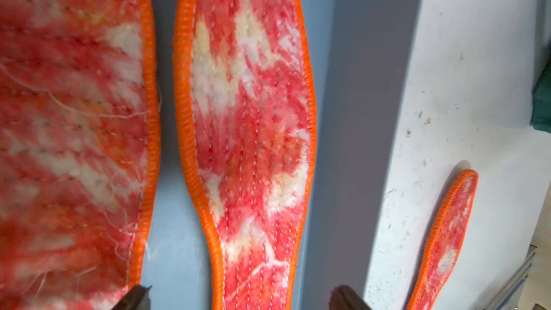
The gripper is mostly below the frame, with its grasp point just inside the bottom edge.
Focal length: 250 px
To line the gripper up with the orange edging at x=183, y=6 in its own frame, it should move 20 millimetres to the left and 94 millimetres up.
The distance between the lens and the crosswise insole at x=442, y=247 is 260 millimetres.
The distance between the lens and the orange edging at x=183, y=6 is 84 millimetres.
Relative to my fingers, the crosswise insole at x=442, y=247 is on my right.
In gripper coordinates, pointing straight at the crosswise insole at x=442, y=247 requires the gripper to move down.
